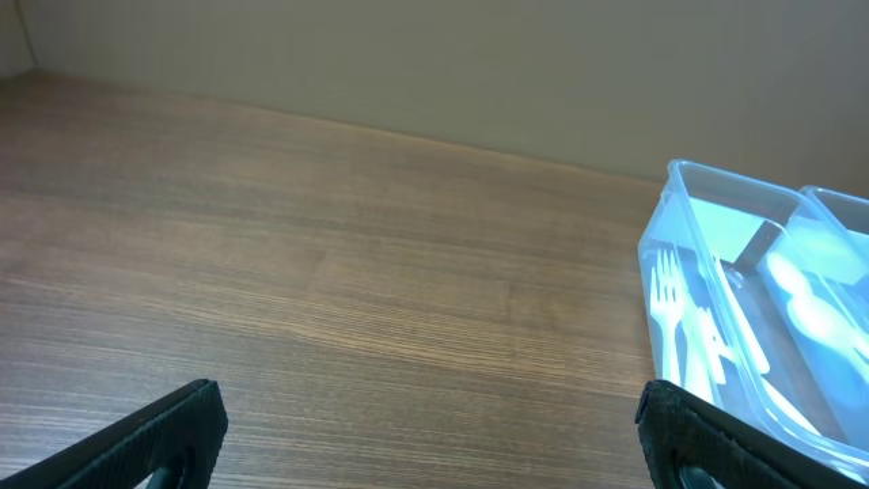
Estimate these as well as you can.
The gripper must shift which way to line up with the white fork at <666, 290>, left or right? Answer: Looks like right.
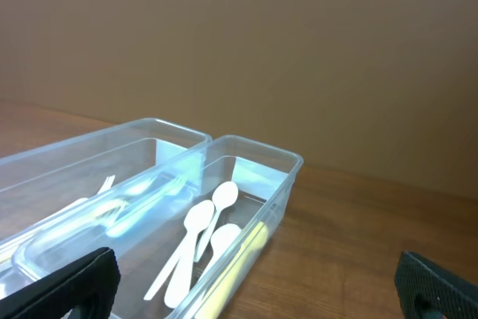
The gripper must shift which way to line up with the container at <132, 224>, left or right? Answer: Looks like left.
